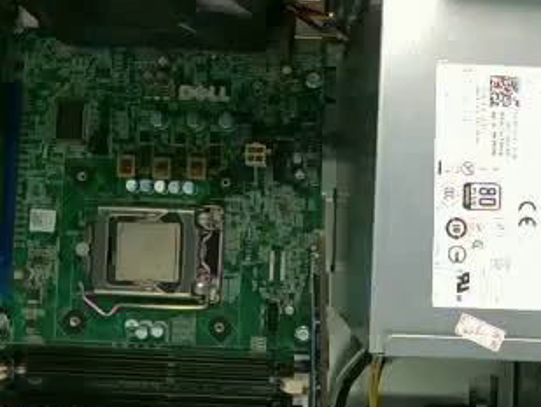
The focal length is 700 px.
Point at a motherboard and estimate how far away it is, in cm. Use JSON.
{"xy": [88, 255], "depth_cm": 35.6}
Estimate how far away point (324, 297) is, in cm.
36.4
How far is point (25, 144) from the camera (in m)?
0.36
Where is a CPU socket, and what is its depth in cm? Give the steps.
Location: (158, 255)
Edge pixels: (90, 254), (221, 254)
Apparent span = 221 - 90 = 131 px
Physical span ~ 6.7 cm
Distance from the camera = focal length * physical span / apparent span = 700 * 6.7 / 131 = 35.8 cm
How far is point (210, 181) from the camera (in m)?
0.36
